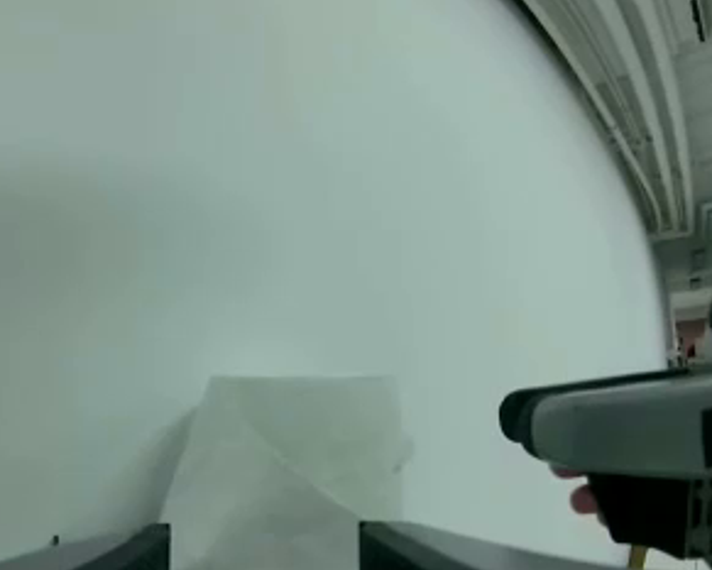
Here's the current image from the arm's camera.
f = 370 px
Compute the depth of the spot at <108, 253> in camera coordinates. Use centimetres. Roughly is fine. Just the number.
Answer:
17
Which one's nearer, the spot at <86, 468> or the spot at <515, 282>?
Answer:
spot at <86, 468>
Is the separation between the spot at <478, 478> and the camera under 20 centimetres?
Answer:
no
